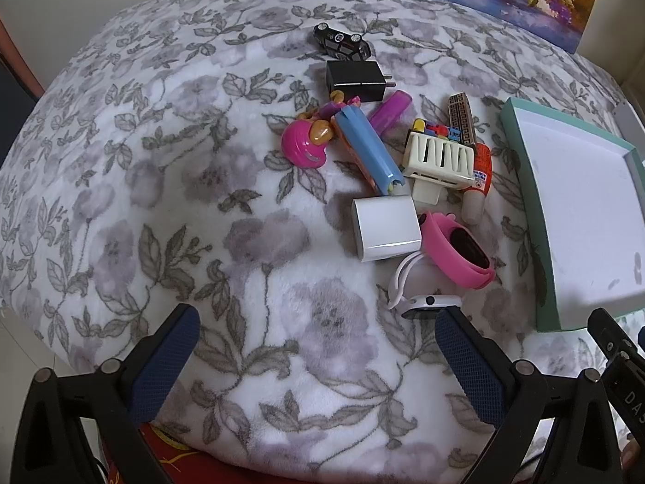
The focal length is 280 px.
Question: Suppose a robot labels objects in order along a horizontal pass, and the orange marker at pixel (479, 174) gets an earlier label than the black toy car at pixel (341, 42). Did it start at the left or right?
Answer: right

Question: Cropping slivers off the image's upper edge, which object is lost sooner, the black toy car at pixel (341, 42) or the orange marker at pixel (479, 174)?
Answer: the black toy car

Question: Reading the picture like a line of English text, which of the orange marker at pixel (479, 174) or the pink toy at pixel (305, 144) would you reach first?
Answer: the pink toy

Question: Someone faces the lens and wants the black toy car at pixel (341, 42). Starting from the patterned brown stick at pixel (461, 119), which way should they reach, their left or right?
Answer: right

